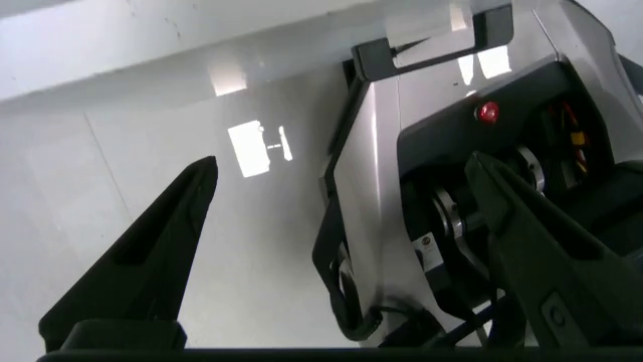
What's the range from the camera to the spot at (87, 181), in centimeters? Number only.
55.4
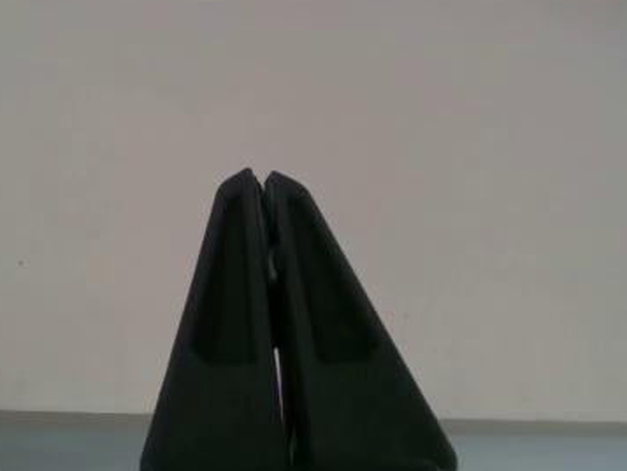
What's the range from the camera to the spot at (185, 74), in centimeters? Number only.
50.1
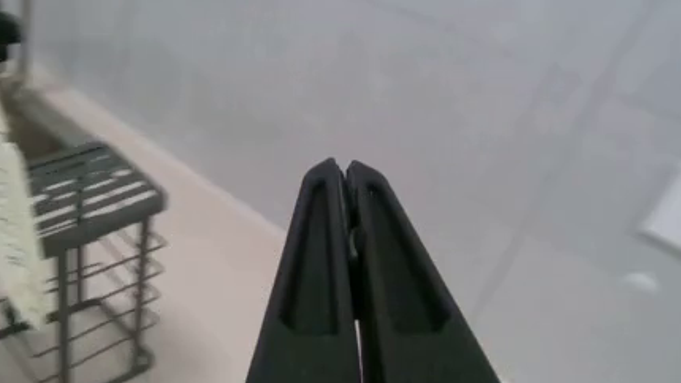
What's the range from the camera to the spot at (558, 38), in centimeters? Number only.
61.1
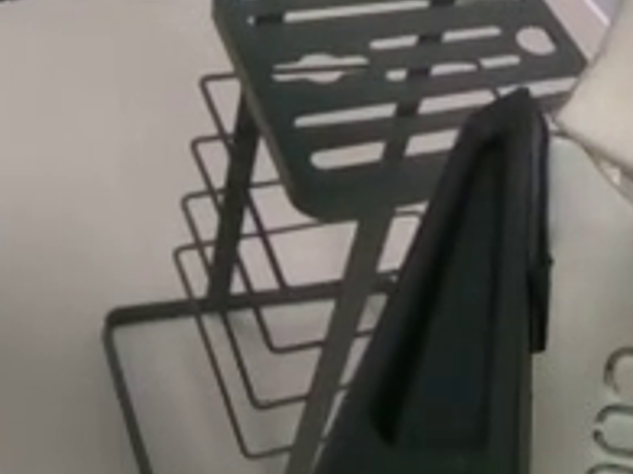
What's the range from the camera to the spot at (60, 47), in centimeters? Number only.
61.8
